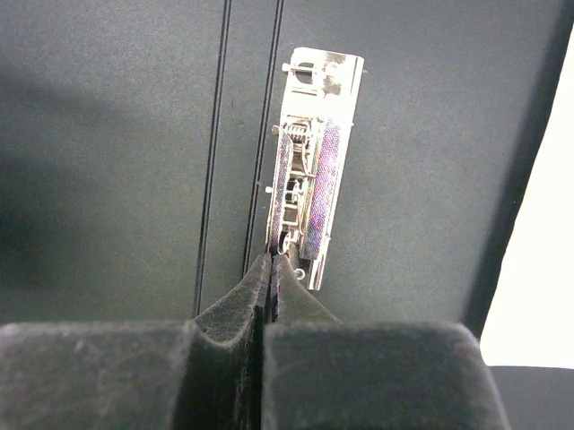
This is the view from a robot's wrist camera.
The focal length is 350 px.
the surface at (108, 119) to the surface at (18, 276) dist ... 0.08 m
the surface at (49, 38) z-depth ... 0.13 m
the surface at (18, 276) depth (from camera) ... 0.15 m
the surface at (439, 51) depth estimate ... 0.14 m
